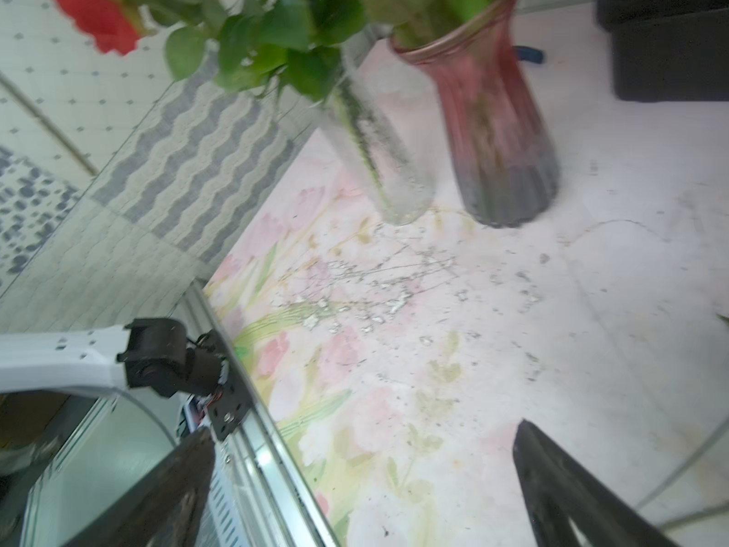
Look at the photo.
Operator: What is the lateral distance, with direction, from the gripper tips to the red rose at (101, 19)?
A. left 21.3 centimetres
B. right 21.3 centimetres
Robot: A. left 21.3 centimetres
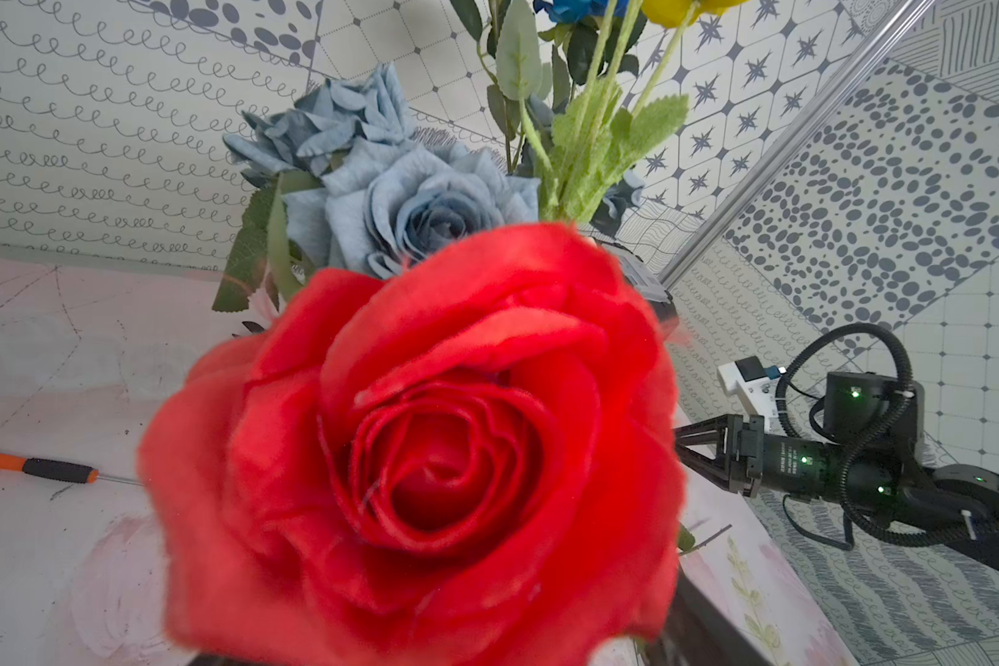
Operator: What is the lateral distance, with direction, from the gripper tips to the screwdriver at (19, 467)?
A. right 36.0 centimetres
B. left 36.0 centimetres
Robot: B. left 36.0 centimetres
